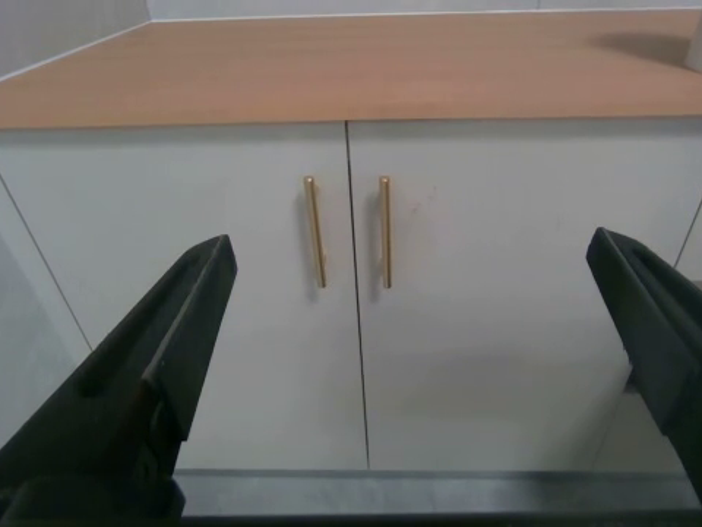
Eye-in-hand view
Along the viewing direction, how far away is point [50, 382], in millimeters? 629mm
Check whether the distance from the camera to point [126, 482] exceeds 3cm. Yep
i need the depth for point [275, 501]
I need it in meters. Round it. 0.85m
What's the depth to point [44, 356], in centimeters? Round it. 61cm
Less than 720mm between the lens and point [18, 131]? Yep
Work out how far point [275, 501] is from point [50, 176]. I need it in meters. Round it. 0.64m
